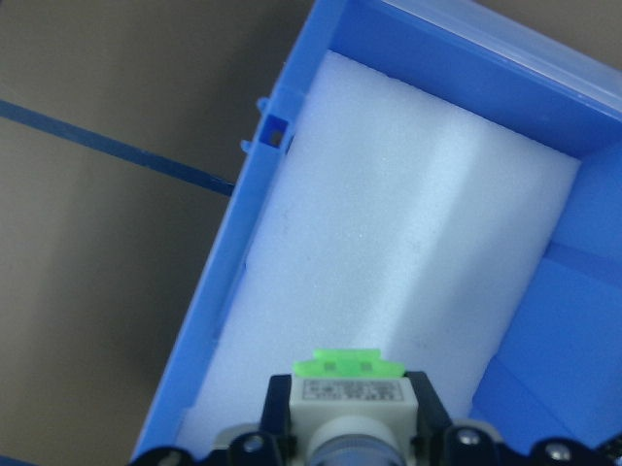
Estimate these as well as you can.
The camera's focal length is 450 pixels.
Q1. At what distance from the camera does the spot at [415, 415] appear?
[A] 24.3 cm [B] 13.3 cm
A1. [B] 13.3 cm

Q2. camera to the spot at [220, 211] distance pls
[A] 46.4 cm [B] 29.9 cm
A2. [B] 29.9 cm

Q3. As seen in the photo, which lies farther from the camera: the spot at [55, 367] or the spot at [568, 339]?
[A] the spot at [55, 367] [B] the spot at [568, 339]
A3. [A] the spot at [55, 367]

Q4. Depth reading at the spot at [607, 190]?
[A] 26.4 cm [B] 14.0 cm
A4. [A] 26.4 cm

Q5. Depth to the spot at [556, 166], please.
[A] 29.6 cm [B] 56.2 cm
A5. [A] 29.6 cm

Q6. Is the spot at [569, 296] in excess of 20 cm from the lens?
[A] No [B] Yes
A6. [B] Yes

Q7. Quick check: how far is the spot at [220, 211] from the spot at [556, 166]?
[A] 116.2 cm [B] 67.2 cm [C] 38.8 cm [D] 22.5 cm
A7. [D] 22.5 cm

